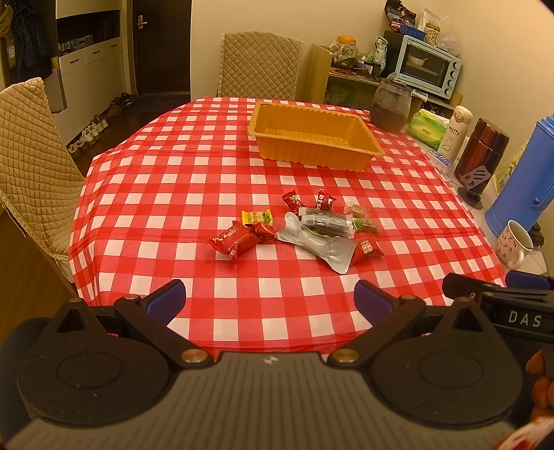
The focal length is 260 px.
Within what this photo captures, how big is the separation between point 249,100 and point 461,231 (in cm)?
72.0

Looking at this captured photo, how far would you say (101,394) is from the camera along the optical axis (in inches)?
1.49

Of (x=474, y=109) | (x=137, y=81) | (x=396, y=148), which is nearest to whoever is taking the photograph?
(x=396, y=148)

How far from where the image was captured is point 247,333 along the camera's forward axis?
27.1cm

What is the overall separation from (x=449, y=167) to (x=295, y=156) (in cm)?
46.7

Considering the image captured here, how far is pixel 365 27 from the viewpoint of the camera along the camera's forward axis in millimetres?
1209

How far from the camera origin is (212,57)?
4.389 ft

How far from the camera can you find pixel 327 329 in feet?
0.922

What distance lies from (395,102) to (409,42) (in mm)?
786

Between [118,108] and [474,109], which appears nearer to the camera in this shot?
[474,109]

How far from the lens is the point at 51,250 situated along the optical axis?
66.6 cm

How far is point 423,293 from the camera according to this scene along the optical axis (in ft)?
1.070

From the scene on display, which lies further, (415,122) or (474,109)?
(474,109)

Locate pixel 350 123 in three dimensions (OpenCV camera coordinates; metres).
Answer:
(0.210, -0.249, 0.619)

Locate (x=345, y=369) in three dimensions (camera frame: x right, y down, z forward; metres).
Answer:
(0.019, 0.038, 0.056)

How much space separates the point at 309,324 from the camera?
11.26 inches

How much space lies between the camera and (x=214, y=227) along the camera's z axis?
14.96 inches

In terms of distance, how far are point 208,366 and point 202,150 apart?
1.713 feet

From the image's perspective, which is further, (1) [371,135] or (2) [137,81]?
(2) [137,81]

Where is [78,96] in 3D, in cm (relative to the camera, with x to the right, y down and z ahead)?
(-179.6, -114.4, 172.4)

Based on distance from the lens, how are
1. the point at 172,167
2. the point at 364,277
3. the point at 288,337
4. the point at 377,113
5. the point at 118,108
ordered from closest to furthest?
the point at 288,337
the point at 364,277
the point at 172,167
the point at 377,113
the point at 118,108

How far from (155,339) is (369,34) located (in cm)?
180.3

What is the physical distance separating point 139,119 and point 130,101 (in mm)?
502
